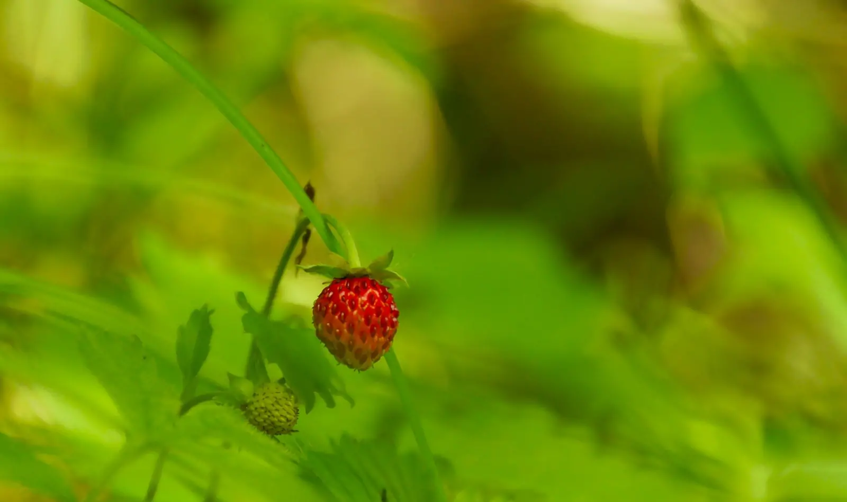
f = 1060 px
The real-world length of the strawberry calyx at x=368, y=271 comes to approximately 0.014 metres.
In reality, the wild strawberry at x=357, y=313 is 0.011 metres wide.
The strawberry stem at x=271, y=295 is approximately 0.001 metres in width.
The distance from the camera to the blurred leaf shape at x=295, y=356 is 0.128 metres.
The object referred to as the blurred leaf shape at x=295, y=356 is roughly 0.019 metres long.
